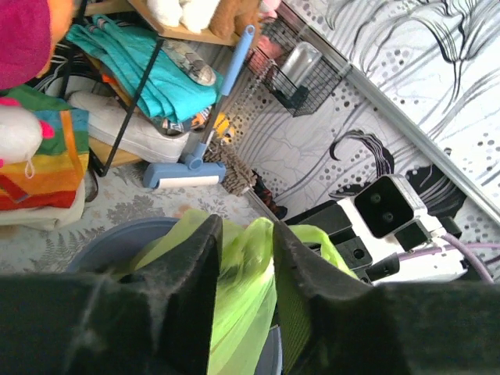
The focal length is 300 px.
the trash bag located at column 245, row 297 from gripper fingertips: 4 cm
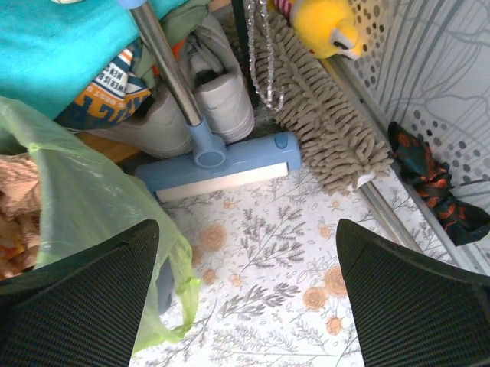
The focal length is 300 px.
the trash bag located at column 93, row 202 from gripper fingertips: 11 cm
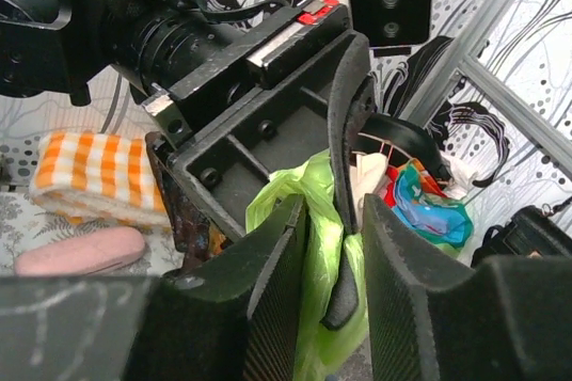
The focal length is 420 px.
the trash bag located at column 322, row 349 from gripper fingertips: 5 cm
